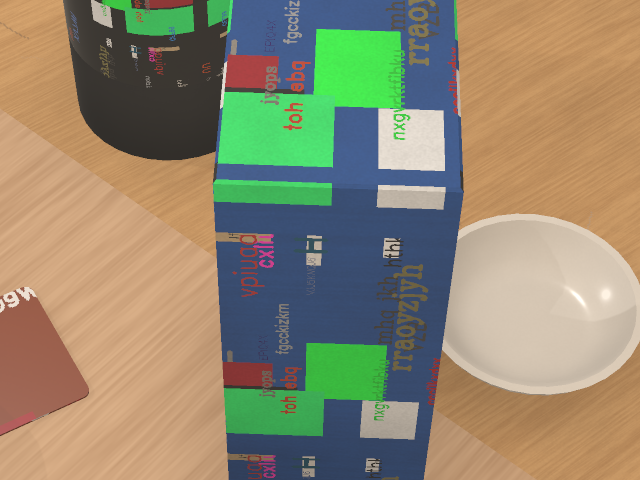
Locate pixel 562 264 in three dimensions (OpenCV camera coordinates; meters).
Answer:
(0.088, 0.009, 0.564)

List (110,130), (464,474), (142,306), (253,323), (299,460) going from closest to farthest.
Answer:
(253,323) < (299,460) < (464,474) < (142,306) < (110,130)

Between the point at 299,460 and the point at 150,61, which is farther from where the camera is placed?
the point at 150,61

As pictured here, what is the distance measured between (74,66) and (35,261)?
0.262 ft

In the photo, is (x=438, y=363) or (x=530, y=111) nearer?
(x=438, y=363)

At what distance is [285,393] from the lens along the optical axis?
17.20 inches

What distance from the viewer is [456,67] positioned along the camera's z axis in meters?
0.392

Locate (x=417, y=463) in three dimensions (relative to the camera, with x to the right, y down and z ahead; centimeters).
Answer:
(2.9, 6.7, 46.5)

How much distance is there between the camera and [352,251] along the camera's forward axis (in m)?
0.386

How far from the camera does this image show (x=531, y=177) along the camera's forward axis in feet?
1.971

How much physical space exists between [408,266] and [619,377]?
0.587ft

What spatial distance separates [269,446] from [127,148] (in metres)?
0.182

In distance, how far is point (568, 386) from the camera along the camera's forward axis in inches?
20.37

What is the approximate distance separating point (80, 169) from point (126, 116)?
0.097ft

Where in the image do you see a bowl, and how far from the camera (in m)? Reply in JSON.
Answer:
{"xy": [539, 305], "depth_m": 0.557}

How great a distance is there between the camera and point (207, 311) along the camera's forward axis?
1.828 feet

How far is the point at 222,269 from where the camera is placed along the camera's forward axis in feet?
1.290

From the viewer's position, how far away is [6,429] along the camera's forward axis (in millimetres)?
524
